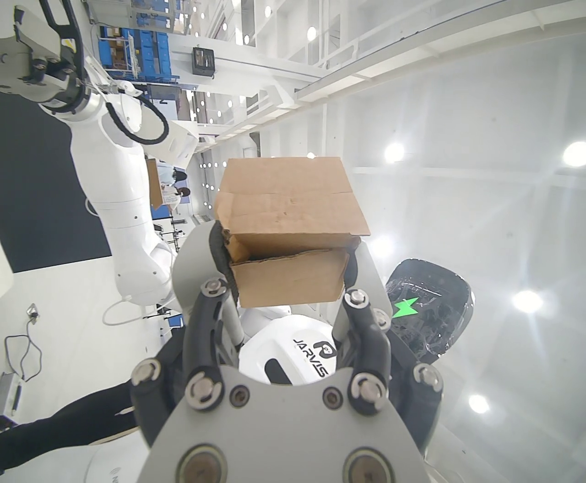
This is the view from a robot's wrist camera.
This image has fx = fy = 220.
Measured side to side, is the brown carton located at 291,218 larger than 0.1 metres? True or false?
False.
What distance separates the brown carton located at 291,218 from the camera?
The depth of the brown carton located at 291,218 is 0.113 metres.
